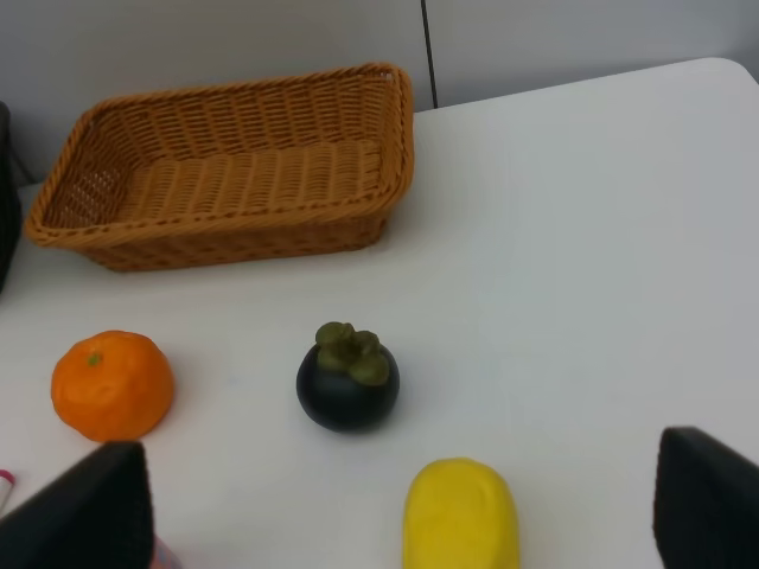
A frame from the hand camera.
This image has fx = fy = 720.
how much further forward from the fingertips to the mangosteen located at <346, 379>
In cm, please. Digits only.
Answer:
25.9
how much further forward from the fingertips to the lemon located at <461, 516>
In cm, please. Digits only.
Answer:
16.7
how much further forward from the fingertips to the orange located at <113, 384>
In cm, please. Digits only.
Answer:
28.8
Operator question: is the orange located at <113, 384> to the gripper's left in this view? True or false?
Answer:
True
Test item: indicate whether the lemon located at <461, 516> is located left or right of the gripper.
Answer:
right
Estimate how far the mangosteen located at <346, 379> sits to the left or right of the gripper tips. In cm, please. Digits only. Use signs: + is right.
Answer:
-1.5
